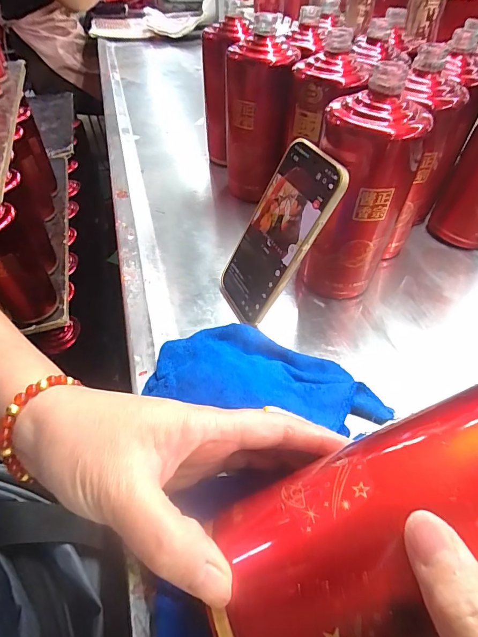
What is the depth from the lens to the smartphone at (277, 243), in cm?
34.4
